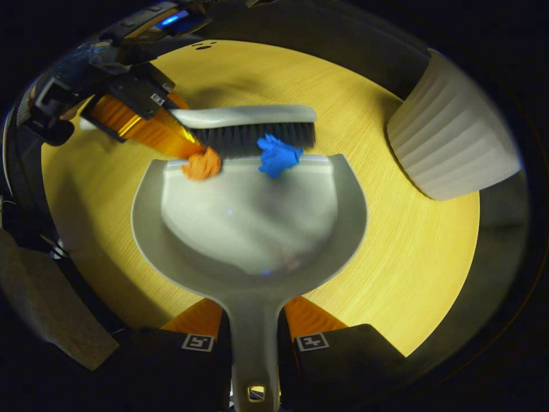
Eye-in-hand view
The distance between the lens and the point at (143, 155) is 20.4 cm.
The distance between the lens and the point at (327, 142) is 25.3 cm.
The distance between the lens and the point at (211, 305) is 10.4 cm.
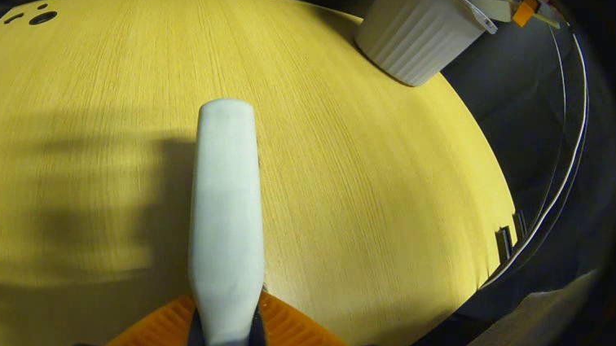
The distance between the lens and the point at (355, 37) is 39.3 cm.
The distance between the lens and the point at (394, 306) is 21.7 cm.
The distance between the lens and the point at (352, 153) is 26.4 cm.
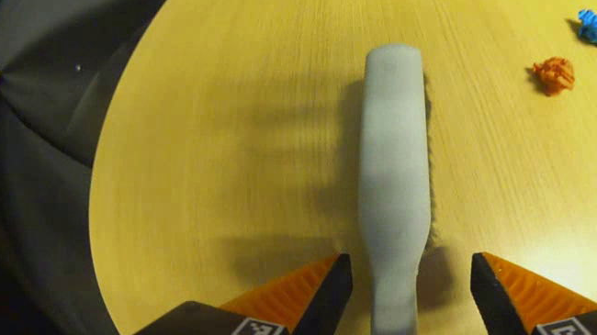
The distance between the lens and the point at (461, 309) is 13.6 cm.
The distance between the lens and the broom @ (394, 195) is 12.1 cm.
The distance between the lens and the point at (296, 83) is 22.5 cm.
